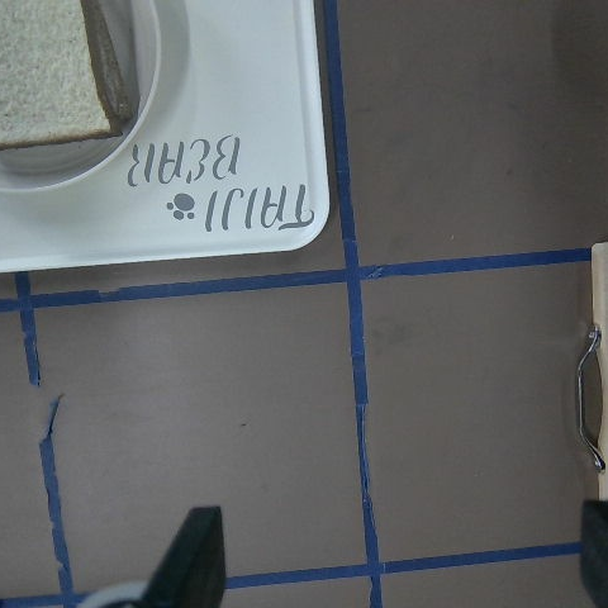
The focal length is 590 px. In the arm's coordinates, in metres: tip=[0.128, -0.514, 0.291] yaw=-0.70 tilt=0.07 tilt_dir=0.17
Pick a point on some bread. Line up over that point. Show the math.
Bread: at (36, 79)
Spot straight below the gripper: (354, 358)
Offset right in the picture ≈ -0.204 m
Offset up in the picture ≈ 0.198 m
Picture right, in the arm's axes = (cos(yaw), sin(yaw)) = (cos(-0.70), sin(-0.70)) = (0.765, -0.644)
Picture up, in the arm's axes = (-sin(yaw), cos(yaw)) = (0.644, 0.765)
Move = offset right × picture right + offset up × picture up = -0.204 × (0.765, -0.644) + 0.198 × (0.644, 0.765) = (-0.029, 0.283) m
New position = tip + move = (0.128, -0.514) + (-0.029, 0.283) = (0.099, -0.231) m
Distance to move = √((-0.029)² + 0.283²) = 0.284 m
Lined up before moving (within 0.02 m)? 0.284 ≥ 0.02, so no
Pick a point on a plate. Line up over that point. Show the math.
Plate: at (41, 167)
Spot straight below the gripper: (354, 358)
Offset right in the picture ≈ -0.222 m
Offset up in the picture ≈ 0.147 m
Picture right, in the arm's axes = (cos(yaw), sin(yaw)) = (cos(-0.70), sin(-0.70)) = (0.765, -0.644)
Picture up, in the arm's axes = (-sin(yaw), cos(yaw)) = (0.644, 0.765)
Move = offset right × picture right + offset up × picture up = -0.222 × (0.765, -0.644) + 0.147 × (0.644, 0.765) = (-0.075, 0.255) m
New position = tip + move = (0.128, -0.514) + (-0.075, 0.255) = (0.053, -0.259) m
Distance to move = √((-0.075)² + 0.255²) = 0.266 m
Lined up before moving (within 0.02 m)? 0.266 ≥ 0.02, so no
